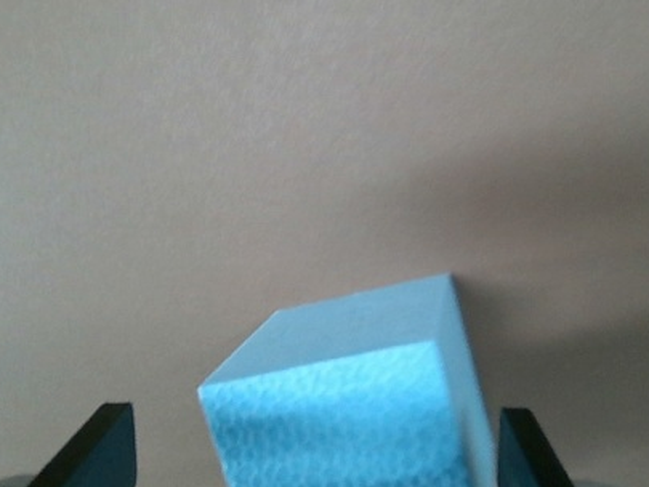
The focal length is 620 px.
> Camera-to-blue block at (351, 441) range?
About 14.0cm.
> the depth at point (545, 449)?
The depth is 12.7cm.
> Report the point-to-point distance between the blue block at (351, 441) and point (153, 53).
14.0cm or so.
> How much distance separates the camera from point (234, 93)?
About 20.1cm.
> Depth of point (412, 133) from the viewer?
About 18.9cm.
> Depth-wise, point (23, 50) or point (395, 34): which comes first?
Closer: point (395, 34)
